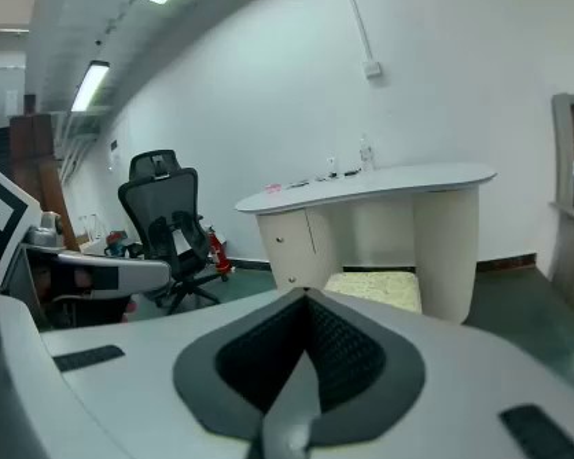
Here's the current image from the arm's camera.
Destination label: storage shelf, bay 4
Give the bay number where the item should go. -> bay 4
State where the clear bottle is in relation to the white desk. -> The clear bottle is on top of the white desk.
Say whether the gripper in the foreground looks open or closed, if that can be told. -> can't tell clearly
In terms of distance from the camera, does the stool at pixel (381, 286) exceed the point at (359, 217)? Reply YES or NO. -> NO.
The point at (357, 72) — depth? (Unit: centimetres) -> The camera is 88.4 centimetres from the point at (357, 72).
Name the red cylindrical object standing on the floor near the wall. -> a fire extinguisher
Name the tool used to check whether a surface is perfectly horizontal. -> a spirit level
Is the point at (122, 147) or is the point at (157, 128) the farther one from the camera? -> I think the point at (122, 147).
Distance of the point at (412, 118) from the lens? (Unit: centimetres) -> The camera is 86.1 centimetres from the point at (412, 118).
